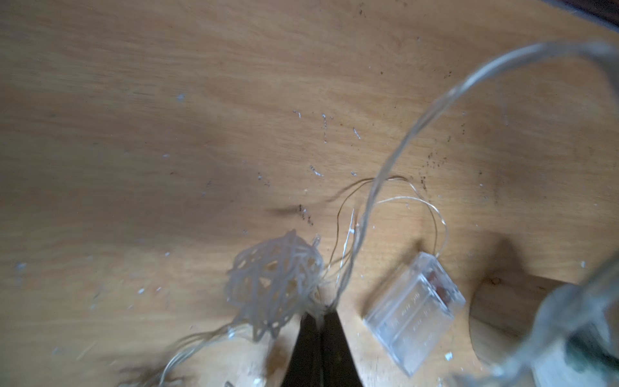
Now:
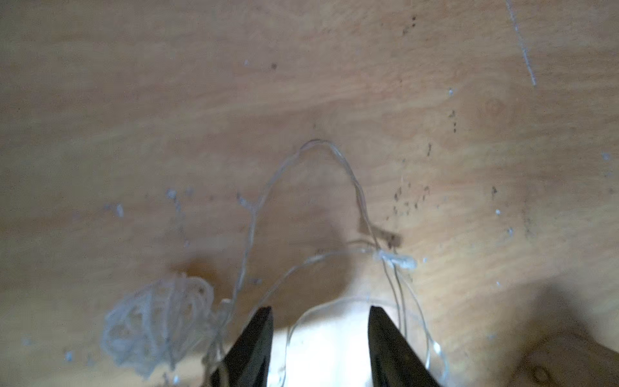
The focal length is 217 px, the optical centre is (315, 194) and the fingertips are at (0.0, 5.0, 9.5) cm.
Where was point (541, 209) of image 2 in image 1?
[505, 192]
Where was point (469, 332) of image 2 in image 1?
[458, 247]
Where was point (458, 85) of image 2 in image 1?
[467, 111]
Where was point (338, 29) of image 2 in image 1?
[414, 66]
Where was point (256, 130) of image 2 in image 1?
[367, 99]
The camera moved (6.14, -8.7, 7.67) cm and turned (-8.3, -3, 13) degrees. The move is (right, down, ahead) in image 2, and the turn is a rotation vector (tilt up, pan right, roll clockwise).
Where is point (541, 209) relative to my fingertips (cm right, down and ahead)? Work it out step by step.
Same point in image 1: (505, 192)
Lens distortion: small
Corrected for the turn = (505, 192) rotated by (8.3, 3, -13) degrees = (522, 112)
Disparity in y = 112 - 209 = -97 px
Pixels from centre = 112 - 194 = -82 px
Depth = (focal length * move down - pixels from centre * move ahead) / disparity = (217 * (-8.7) - (-82) * 7.67) / (-97) = (-1887.9 - (-628.94)) / (-97) = -1258.96 / (-97) = 13.0 cm
Right of the camera = (x - centre x) * depth / focal length = (541 - 315) * 13.0 / 217 = 13.5 cm
Down from the camera = (y - centre y) * depth / focal length = (209 - 194) * 13.0 / 217 = 0.9 cm
From the fingertips = (right, down, depth) - fingertips = (13.5, 0.9, 13.0) - (0.0, 5.0, 9.5) = (13.5, -4.1, 3.5) cm
Between the fingers? no
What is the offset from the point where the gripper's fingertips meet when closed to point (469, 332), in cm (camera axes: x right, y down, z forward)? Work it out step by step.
Same point in image 1: (458, 247)
Lens distortion: small
Corrected for the turn = (458, 247) rotated by (8.3, 3, -13) degrees = (478, 181)
Disparity in y = 181 - 332 = -151 px
Pixels from centre = 181 - 194 = -13 px
Depth = (focal length * move down - pixels from centre * move ahead) / disparity = (217 * (-8.7) - (-13) * 7.67) / (-151) = (-1887.9 - (-99.71)) / (-151) = -1788.19 / (-151) = 11.8 cm
Right of the camera ≈ 8.4 cm
Down from the camera ≈ 7.0 cm
From the fingertips = (right, down, depth) - fingertips = (8.4, 7.0, 11.8) - (0.0, 5.0, 9.5) = (8.4, 2.0, 2.3) cm
Between the fingers? no
